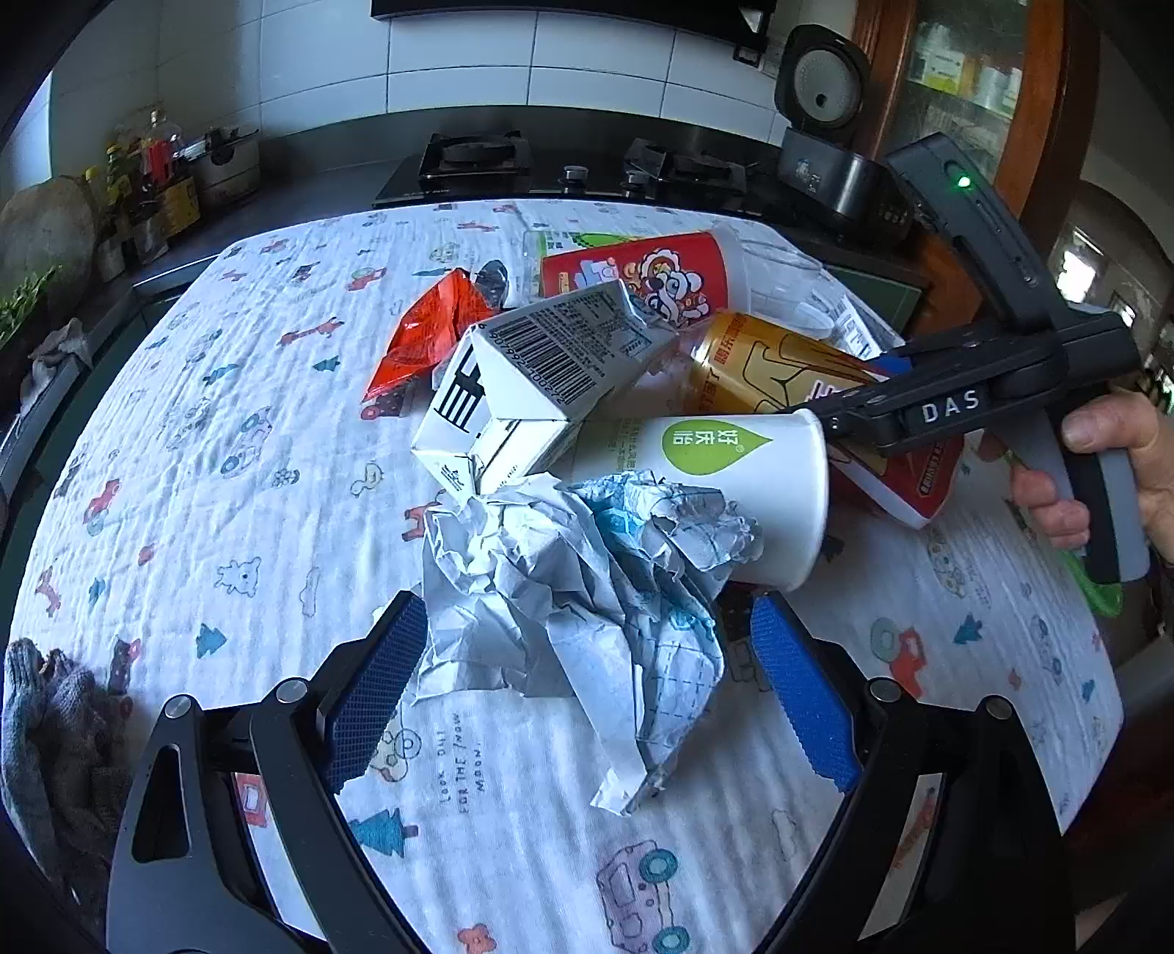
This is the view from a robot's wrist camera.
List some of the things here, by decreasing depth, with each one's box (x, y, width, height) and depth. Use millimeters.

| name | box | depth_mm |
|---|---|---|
| black gas stove | [373, 130, 531, 118] | 656 |
| orange plastic wrapper | [363, 269, 134, 132] | 237 |
| red paper cup | [541, 228, 207, 98] | 231 |
| white paper cup | [570, 409, 259, 182] | 137 |
| white cardboard box | [412, 281, 263, 223] | 123 |
| crumpled white paper | [409, 471, 353, 343] | 116 |

